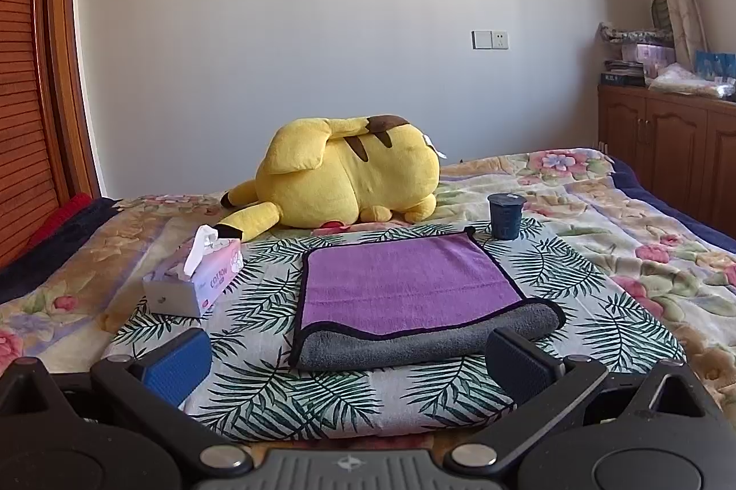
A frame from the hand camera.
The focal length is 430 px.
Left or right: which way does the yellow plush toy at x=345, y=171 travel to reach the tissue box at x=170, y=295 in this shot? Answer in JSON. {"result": "left"}
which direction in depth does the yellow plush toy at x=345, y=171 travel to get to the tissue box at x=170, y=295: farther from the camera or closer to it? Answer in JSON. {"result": "closer"}
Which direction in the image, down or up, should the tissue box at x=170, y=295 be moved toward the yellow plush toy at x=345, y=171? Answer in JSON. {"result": "up"}
